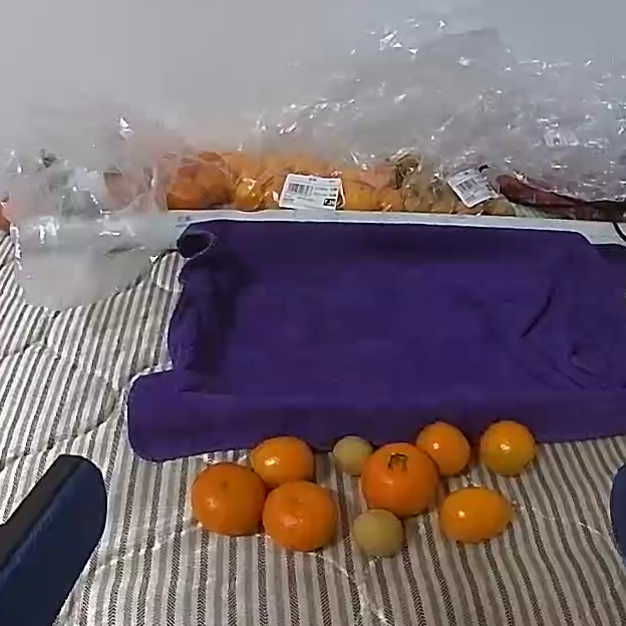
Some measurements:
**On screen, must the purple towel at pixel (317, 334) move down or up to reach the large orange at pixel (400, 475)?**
down

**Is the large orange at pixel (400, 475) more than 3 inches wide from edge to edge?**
nope

